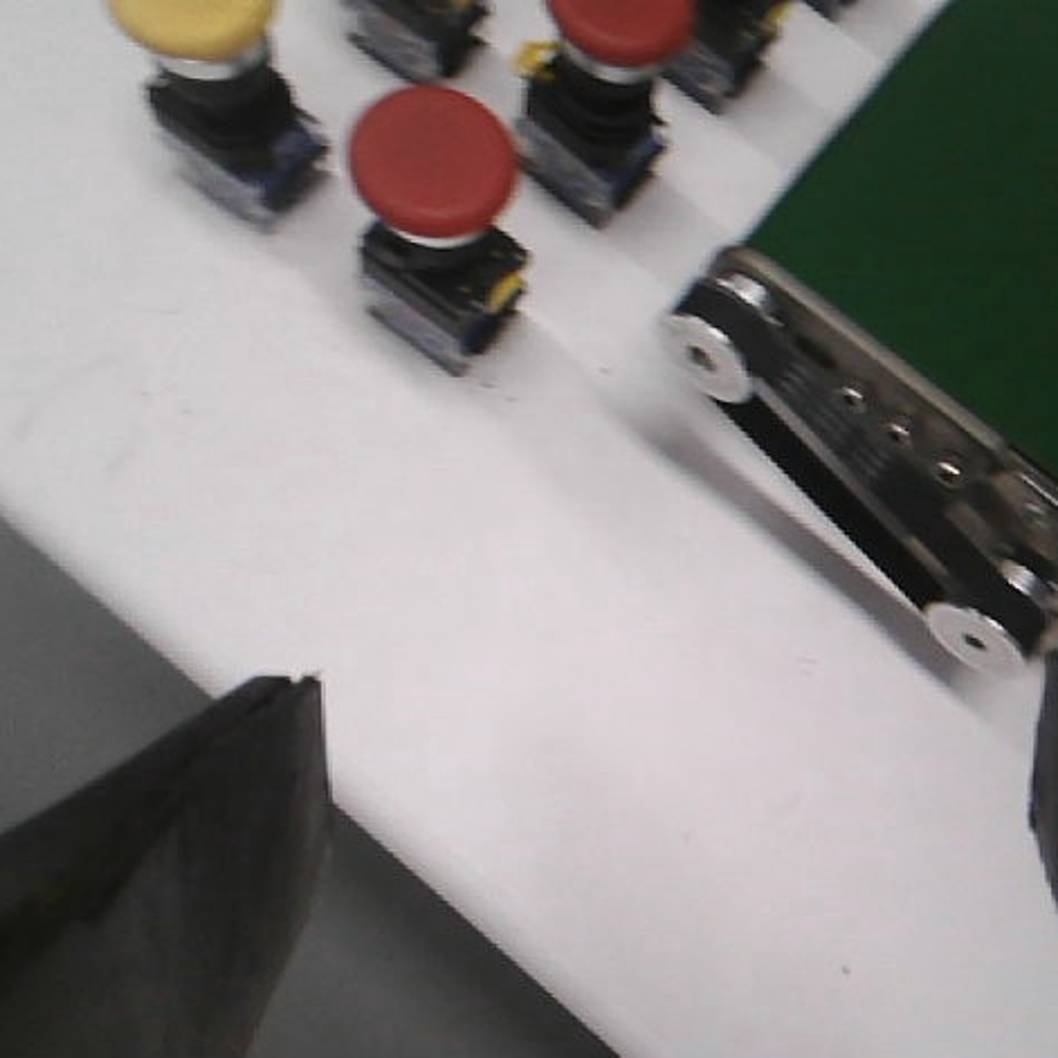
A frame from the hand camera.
Q: Do you know how wide the red button at (x=434, y=158) is?
A: 0.036 metres.
Q: Work out how far the red button at (x=434, y=158) is from the camera's viewpoint.
A: 0.250 metres.
Q: camera to the yellow button at (x=203, y=34) distance pls
A: 0.250 metres.
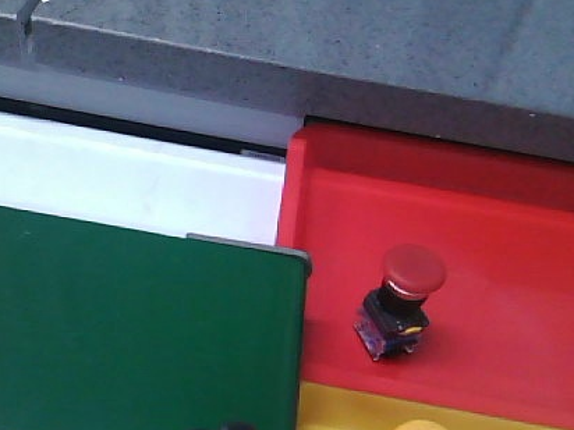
Q: Work out how far the red button at (x=414, y=269) is from the camera's viewpoint.
A: 0.411 metres.
Q: camera to the bright red plastic tray at (x=544, y=334) distance pls
A: 0.489 metres.
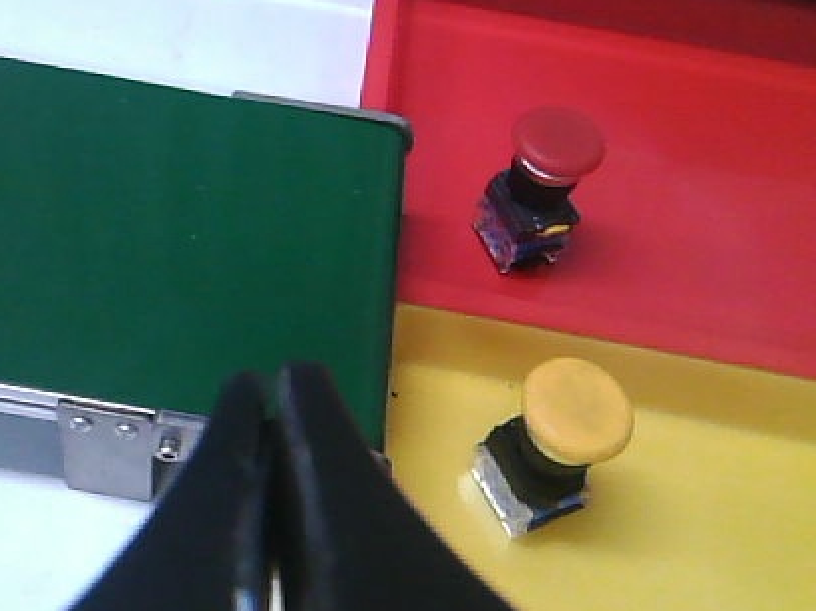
Q: Work out how far the yellow button at (x=578, y=410) is from the camera's viewpoint.
A: 0.335 metres.
Q: camera to the bright red plastic tray at (x=745, y=205) distance pls
A: 0.502 metres.
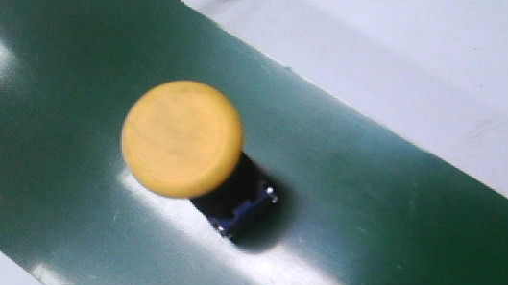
Q: Work out how far the yellow button at (x=182, y=132) is from the camera's viewpoint.
A: 0.135 metres.
